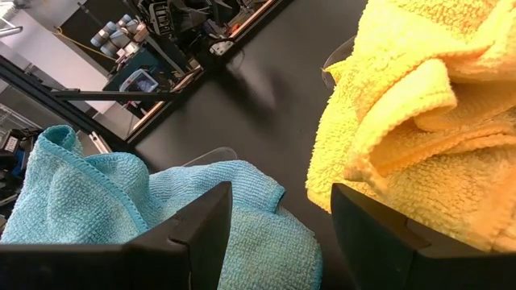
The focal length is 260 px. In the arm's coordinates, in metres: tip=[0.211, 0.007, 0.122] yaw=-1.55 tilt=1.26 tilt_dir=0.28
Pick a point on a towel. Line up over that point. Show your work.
Towel: at (92, 201)
Going straight down, the gripper lands at: (392, 281)
Offset right in the picture: about -0.087 m
Offset up in the picture: about 0.009 m
Picture right, in the arm's axes = (cos(yaw), sin(yaw)) = (cos(-1.55), sin(-1.55)) = (0.021, -1.000)
Picture up, in the arm's axes = (-sin(yaw), cos(yaw)) = (1.000, 0.021)
Move = offset right * picture right + offset up * picture up = -0.087 * (0.021, -1.000) + 0.009 * (1.000, 0.021) = (0.007, 0.087) m
Target = tip + move = (0.211, 0.007) + (0.007, 0.087) = (0.218, 0.094) m
Length of the move = sqrt(0.007^2 + 0.087^2) = 0.087 m
Lined up before moving (within 0.02 m)? 0.087 >= 0.02, so no
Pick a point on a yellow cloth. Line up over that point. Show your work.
Yellow cloth: at (416, 138)
Going straight down, the gripper lands at: (392, 281)
Offset right in the picture: about 0.052 m
Offset up in the picture: about -0.004 m
Picture right, in the arm's axes = (cos(yaw), sin(yaw)) = (cos(-1.55), sin(-1.55)) = (0.021, -1.000)
Picture up, in the arm's axes = (-sin(yaw), cos(yaw)) = (1.000, 0.021)
Move = offset right * picture right + offset up * picture up = 0.052 * (0.021, -1.000) + (-0.004) * (1.000, 0.021) = (-0.003, -0.052) m
Target = tip + move = (0.211, 0.007) + (-0.003, -0.052) = (0.208, -0.045) m
Length of the move = sqrt((-0.003)^2 + (-0.052)^2) = 0.052 m
Lined up before moving (within 0.02 m)? 0.052 >= 0.02, so no
